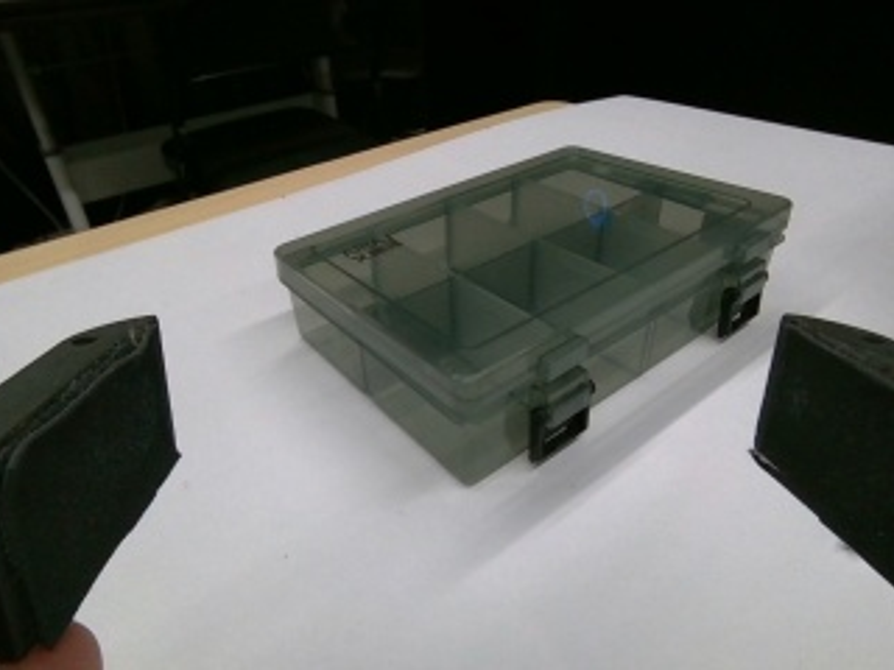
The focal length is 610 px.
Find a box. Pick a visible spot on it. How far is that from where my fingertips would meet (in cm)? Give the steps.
Where the fingertips would meet: pixel (475, 345), depth: about 11.2 cm
Box: pixel (535, 283), depth: about 28.2 cm
Forward = object depth - fingertip depth = 28.2 - 11.2 = 17.0 cm
Right of the fingertips: about 4.3 cm
Down from the fingertips: about -2.6 cm
Straight-line distance = sqrt(forward^2 + right^2 + down^2) = sqrt(17.0^2 + 4.3^2 + (-2.6)^2) = 17.7 cm
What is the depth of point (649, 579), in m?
0.180
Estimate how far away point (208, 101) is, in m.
1.512
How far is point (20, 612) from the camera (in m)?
0.061
